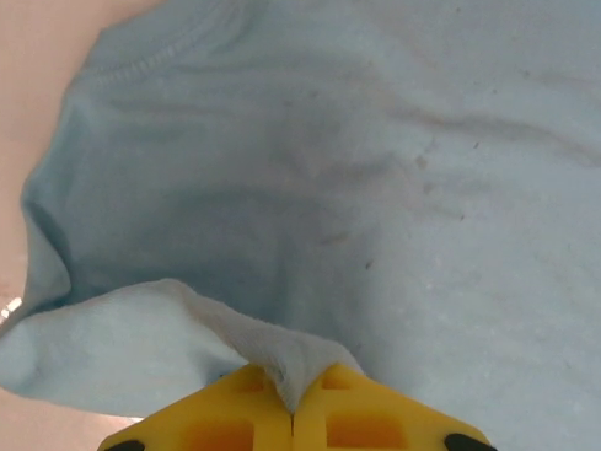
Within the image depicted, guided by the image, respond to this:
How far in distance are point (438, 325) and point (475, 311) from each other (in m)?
0.022

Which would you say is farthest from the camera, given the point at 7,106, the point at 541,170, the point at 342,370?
the point at 541,170

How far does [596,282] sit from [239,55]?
0.765 feet

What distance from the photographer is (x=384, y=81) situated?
245 millimetres

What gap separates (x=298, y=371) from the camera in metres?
0.084

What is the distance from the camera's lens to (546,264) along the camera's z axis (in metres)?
0.271

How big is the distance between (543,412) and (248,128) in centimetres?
23.1

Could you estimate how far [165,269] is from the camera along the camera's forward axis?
0.794ft

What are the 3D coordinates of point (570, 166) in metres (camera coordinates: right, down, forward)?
(0.148, -0.032, 0.266)

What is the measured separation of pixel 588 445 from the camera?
0.290 m

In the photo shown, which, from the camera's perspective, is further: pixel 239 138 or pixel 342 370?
pixel 239 138

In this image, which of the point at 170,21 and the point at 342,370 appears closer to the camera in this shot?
the point at 342,370

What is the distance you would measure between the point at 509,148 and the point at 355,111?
87 mm

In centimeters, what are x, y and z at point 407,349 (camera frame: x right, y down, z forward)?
(5.8, 6.7, 26.6)

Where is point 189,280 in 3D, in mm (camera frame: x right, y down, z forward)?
(-56, 28, 244)

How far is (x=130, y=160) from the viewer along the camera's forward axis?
0.233 meters

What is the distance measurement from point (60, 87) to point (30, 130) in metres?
0.025

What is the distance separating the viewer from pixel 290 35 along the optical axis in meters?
0.236

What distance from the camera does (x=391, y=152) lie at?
0.251 m

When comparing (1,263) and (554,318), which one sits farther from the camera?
(554,318)

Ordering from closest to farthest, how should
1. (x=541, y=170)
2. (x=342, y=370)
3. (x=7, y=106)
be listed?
(x=342, y=370), (x=7, y=106), (x=541, y=170)

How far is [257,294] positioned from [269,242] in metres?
0.027

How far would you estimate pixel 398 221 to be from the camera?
25.6cm
